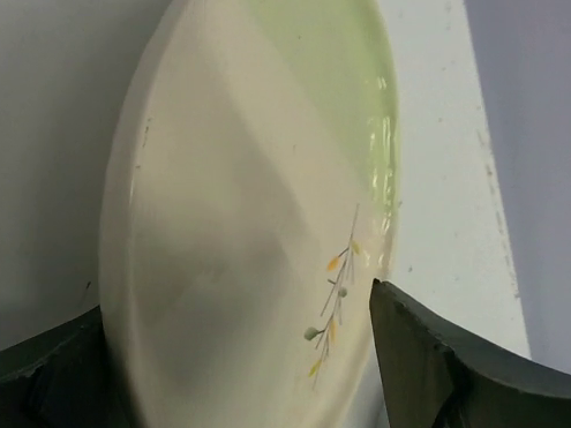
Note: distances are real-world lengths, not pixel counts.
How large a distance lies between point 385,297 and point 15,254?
4.38 inches

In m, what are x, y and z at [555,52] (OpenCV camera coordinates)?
(0.203, -0.122, 0.344)

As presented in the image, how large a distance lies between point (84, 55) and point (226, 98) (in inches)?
1.84

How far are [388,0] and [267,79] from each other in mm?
132

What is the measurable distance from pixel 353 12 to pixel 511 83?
0.227 meters

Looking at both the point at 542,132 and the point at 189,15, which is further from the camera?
the point at 542,132

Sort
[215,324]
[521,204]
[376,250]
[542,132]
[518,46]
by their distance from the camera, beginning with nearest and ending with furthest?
[215,324], [376,250], [518,46], [542,132], [521,204]

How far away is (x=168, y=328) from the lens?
144mm

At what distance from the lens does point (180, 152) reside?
0.147 m

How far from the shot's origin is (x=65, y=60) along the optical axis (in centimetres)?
13.8

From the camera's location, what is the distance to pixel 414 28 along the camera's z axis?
0.293 metres

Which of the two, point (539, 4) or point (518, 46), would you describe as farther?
point (518, 46)

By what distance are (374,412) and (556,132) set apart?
0.936ft

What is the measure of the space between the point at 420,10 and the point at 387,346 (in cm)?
24.5

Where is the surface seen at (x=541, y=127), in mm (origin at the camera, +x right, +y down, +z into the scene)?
(224, -76, 396)

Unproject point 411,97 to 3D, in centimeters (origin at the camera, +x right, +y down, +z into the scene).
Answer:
(8.2, -7.6, 29.8)

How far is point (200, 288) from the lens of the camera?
0.157 meters

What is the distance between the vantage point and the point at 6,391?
0.067 meters

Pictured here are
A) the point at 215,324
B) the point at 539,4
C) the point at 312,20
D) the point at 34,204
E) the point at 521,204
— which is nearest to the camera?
the point at 34,204

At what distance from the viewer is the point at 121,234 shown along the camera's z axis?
0.117m

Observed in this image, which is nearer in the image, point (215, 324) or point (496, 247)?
point (215, 324)

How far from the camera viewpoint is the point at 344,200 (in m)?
0.233

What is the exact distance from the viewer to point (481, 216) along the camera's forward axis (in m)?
0.427
